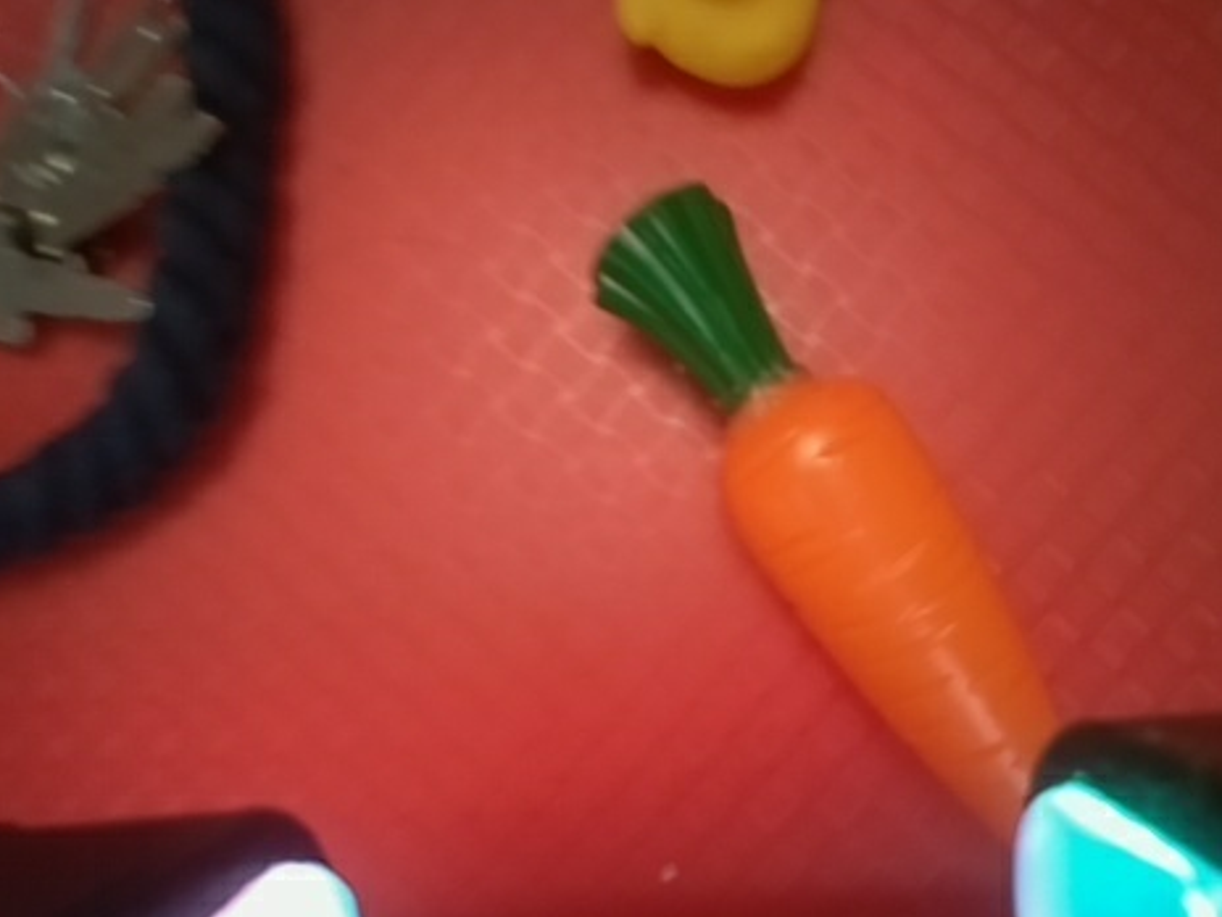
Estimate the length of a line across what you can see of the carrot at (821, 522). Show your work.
True span ~ 3.2 cm
Opposite edges: (759, 570), (921, 448)
Apparent span = sqrt((921 - 759)**2 + (570 - 448)**2) = 203 px
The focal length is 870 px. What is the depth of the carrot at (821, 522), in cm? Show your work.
Distance from the camera = focal length * true span / apparent span = 870 * 3.2 / 203 = 13.7 cm
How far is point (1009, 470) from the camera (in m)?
0.145
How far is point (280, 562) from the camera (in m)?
0.151
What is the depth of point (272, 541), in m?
0.151
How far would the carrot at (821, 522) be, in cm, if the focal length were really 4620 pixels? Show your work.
Distance from the camera = focal length * true span / apparent span = 4620 * 3.2 / 203 = 72.8 cm
